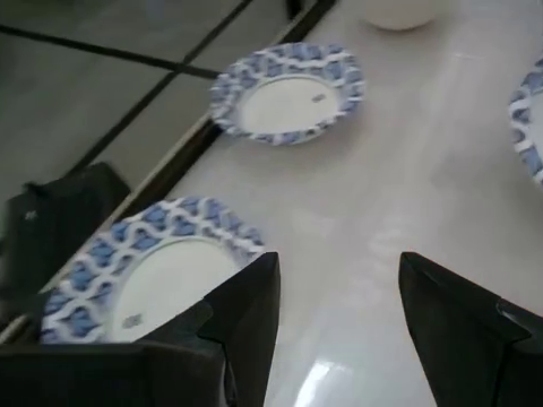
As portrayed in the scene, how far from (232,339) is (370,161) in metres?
0.36

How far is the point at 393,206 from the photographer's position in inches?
14.21

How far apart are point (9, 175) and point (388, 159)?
6.433ft

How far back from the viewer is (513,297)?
28.4 centimetres

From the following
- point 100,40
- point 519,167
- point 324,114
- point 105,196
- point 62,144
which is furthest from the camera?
point 100,40

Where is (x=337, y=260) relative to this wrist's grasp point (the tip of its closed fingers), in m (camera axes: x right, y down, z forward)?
(0.043, 0.034, 0.233)

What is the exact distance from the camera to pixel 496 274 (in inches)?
11.77

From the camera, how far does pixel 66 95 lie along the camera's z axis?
214.1cm

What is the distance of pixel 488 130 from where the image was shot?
0.39 meters

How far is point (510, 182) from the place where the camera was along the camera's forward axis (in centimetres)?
34.5

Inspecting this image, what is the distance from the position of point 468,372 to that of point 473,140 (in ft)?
1.25

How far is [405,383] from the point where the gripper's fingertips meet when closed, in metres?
0.22

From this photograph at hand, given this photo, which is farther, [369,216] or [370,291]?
[369,216]

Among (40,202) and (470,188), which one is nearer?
(470,188)

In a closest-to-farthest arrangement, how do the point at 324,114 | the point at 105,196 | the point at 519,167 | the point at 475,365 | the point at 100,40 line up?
the point at 475,365, the point at 519,167, the point at 324,114, the point at 105,196, the point at 100,40

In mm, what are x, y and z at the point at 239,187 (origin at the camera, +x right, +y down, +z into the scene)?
(-35, -18, 420)

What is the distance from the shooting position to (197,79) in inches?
79.64

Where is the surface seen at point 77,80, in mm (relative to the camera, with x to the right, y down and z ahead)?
(-1108, -706, 2208)

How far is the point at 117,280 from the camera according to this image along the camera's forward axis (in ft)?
1.19

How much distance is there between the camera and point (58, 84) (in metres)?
2.23

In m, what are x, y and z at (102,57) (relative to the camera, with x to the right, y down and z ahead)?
(-1.017, -0.888, 2.315)

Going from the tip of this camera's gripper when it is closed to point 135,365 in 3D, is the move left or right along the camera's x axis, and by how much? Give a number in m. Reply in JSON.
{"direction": "left", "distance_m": 0.034}

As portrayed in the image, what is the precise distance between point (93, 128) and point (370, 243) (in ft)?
6.22

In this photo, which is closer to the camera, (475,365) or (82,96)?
(475,365)

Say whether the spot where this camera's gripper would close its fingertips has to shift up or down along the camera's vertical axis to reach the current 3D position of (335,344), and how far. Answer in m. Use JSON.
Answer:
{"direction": "down", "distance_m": 0.097}

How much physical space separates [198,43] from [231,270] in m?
2.18

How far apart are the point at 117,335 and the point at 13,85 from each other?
2.56 metres
